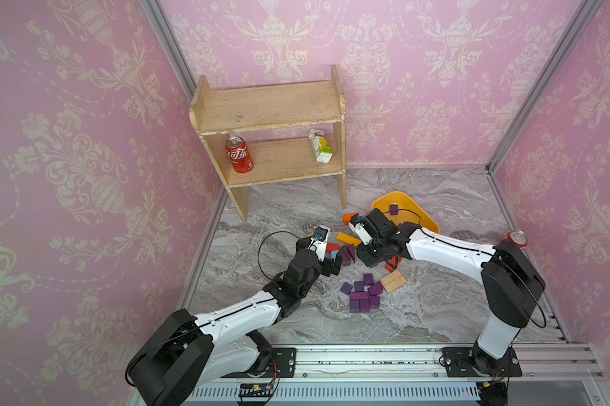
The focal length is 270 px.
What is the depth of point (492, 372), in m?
0.67
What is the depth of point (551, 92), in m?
0.92
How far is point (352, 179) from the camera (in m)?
1.19
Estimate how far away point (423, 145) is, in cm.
117.0
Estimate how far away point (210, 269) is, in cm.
93.1
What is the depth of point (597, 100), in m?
0.76
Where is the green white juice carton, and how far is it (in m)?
(320, 145), 0.924 m
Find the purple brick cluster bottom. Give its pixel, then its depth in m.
(364, 298), 0.856 m
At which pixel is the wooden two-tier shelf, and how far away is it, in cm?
(275, 160), 95.9 cm
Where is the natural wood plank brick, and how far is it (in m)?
(391, 282), 0.883 m
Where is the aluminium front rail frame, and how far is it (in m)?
(325, 376), 0.741 m
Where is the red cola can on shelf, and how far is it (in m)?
(237, 150), 0.840 m
